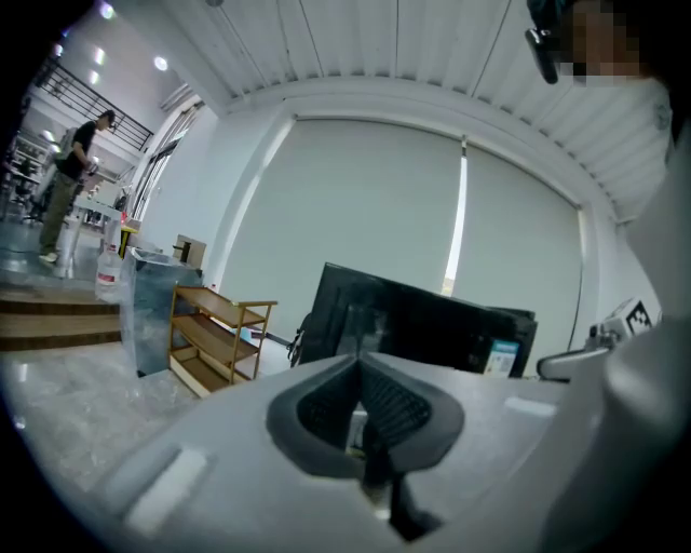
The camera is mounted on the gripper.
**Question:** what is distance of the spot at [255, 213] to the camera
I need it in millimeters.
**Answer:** 1244

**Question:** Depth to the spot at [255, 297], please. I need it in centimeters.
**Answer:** 118.0

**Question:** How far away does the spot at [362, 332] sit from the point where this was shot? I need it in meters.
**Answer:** 0.208

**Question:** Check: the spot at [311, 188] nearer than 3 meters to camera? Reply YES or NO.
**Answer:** YES

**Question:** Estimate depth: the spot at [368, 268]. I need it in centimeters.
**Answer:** 111.0

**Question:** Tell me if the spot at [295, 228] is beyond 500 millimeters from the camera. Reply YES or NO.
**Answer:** YES

